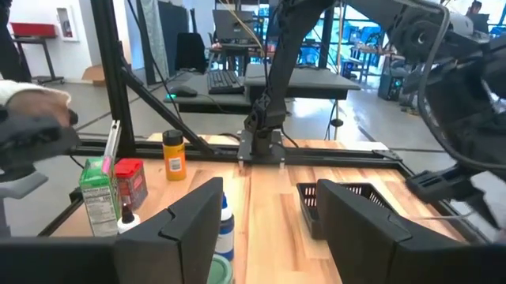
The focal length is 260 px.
1. A rangefinder aimed at the orange bottle seen at (175, 158) accidentally measured the green-lidded jar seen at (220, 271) instead. Is the resulting reading for the orange bottle seen at (175, 158) too low or too high?
too low
2. In a depth image where larger numbers mean farther from the camera, which would have the larger value, the orange bottle seen at (175, 158) or the green-lidded jar?
the orange bottle
